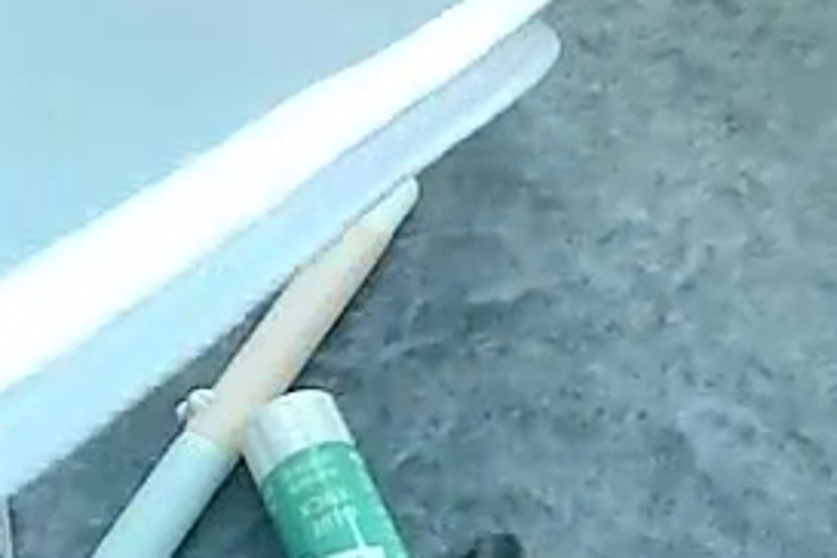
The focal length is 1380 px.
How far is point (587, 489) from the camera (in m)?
0.266
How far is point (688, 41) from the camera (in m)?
0.317
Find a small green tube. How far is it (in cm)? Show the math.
Position in the image: (320, 507)
Endpoints: (270, 522), (368, 478)
Apparent size = sqrt((368 - 270)^2 + (522 - 478)^2) = 107 px
Real size ≈ 1.9 cm
Depth = focal length * real size / apparent size = 1380 * 1.9 / 107 = 24.5 cm
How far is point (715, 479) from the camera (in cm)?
26.7
